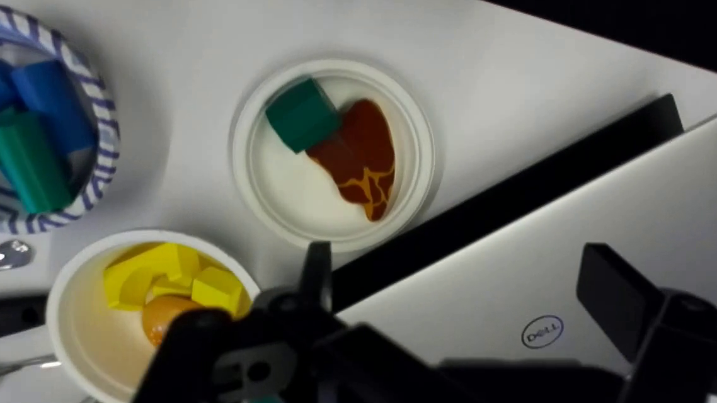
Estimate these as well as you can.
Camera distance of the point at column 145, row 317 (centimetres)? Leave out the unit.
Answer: 35.1
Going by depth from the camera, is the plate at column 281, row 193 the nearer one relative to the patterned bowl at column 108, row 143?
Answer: no
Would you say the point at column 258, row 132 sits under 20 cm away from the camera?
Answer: no
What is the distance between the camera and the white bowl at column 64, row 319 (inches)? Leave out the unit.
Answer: 12.9
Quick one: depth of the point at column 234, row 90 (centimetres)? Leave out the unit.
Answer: 34.0
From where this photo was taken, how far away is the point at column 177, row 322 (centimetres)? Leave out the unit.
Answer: 10.8
